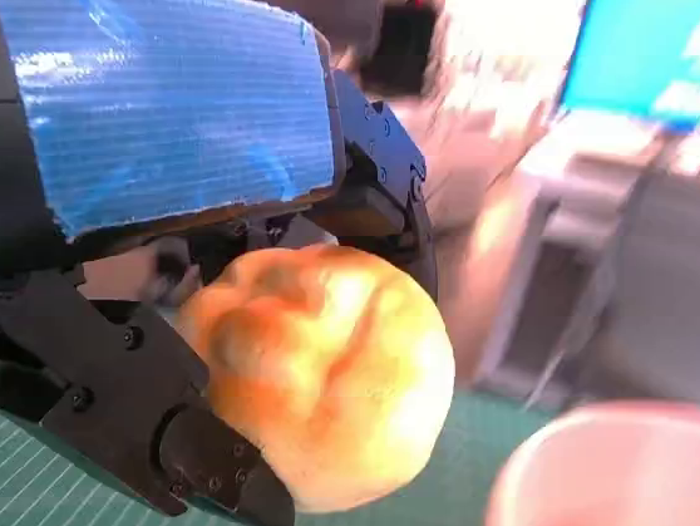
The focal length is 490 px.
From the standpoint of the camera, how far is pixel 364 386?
3.94 inches

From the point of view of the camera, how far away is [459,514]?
23.7 centimetres

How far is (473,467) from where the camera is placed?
0.27 metres

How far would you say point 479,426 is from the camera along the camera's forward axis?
0.982 feet

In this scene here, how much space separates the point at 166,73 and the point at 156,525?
20.6 centimetres

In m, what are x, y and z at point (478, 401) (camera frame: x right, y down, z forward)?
(0.085, 0.091, 0.323)

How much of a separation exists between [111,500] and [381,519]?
123 millimetres

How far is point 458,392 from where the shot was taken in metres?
0.33

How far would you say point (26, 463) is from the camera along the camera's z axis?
0.726ft

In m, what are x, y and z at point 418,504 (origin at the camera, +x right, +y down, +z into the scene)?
(0.034, 0.118, 0.238)

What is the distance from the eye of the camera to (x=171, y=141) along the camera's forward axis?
6.1 centimetres

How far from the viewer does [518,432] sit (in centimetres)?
30.1
